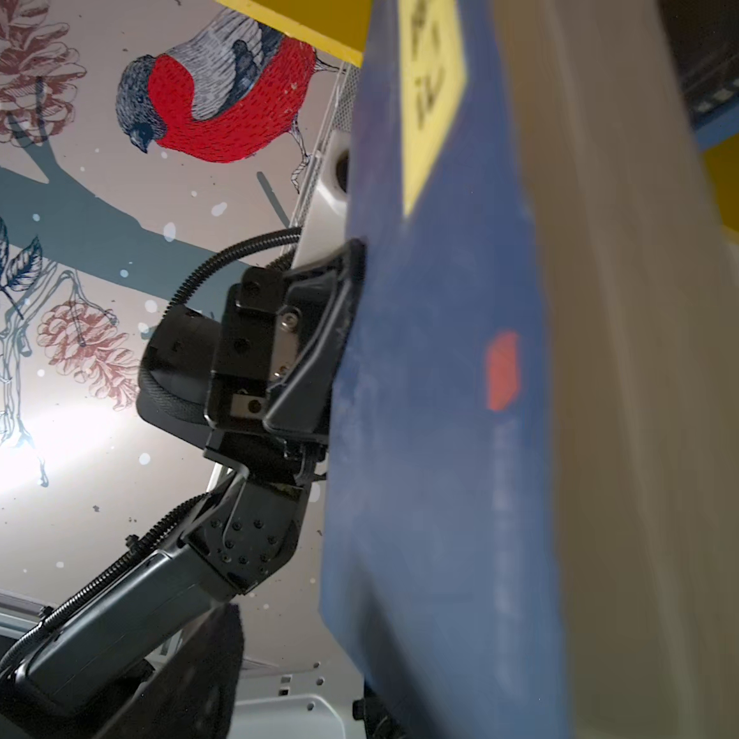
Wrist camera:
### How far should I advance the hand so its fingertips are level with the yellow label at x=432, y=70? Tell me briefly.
Approximately 0.023 m.

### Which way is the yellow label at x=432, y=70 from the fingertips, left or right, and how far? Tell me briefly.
0.008 m right, more or less.

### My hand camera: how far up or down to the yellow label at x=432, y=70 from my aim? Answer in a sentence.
Nudge it 0.098 m up.

